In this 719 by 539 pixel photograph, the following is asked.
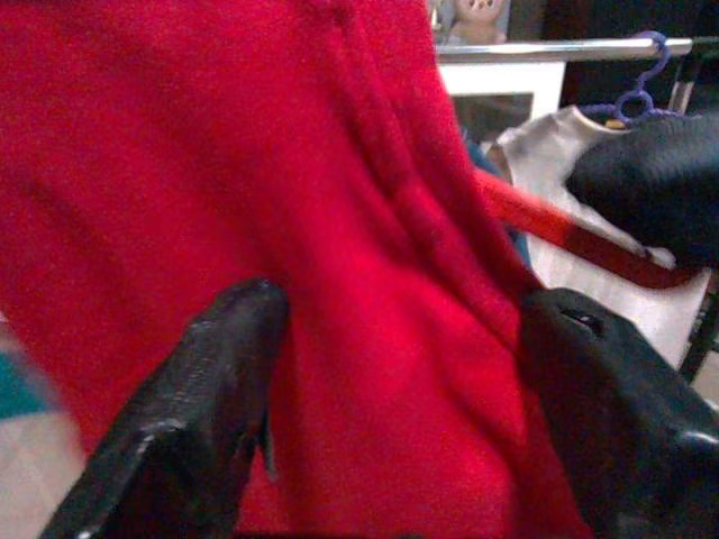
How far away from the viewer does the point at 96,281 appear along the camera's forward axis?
0.339 ft

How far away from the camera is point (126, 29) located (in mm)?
84

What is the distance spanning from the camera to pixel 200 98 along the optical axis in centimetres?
8.8

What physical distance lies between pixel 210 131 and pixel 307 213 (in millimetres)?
25

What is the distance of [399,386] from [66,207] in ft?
0.273

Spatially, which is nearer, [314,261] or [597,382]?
[597,382]

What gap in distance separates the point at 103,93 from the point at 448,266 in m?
0.079

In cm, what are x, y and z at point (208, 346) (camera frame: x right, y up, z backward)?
(-2.3, -1.2, -6.9)

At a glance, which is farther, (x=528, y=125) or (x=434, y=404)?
(x=528, y=125)

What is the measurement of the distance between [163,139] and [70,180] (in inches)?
0.87

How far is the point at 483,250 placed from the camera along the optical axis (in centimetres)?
10.0

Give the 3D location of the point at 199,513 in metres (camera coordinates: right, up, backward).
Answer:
(-0.023, -0.034, -0.063)

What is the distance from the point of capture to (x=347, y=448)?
11.2 centimetres

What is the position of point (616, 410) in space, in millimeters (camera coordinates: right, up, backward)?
(36, -20, -65)

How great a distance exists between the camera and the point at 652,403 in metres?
0.061

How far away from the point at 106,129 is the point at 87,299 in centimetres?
3.9

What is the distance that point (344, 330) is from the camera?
0.349 ft

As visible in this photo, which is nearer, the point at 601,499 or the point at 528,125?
the point at 601,499

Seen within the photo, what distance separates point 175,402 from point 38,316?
67 mm

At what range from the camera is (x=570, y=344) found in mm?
78

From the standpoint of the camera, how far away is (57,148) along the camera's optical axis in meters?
0.094

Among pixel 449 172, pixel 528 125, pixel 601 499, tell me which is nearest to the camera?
pixel 601 499

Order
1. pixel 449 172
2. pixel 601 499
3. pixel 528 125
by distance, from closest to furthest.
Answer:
1. pixel 601 499
2. pixel 449 172
3. pixel 528 125
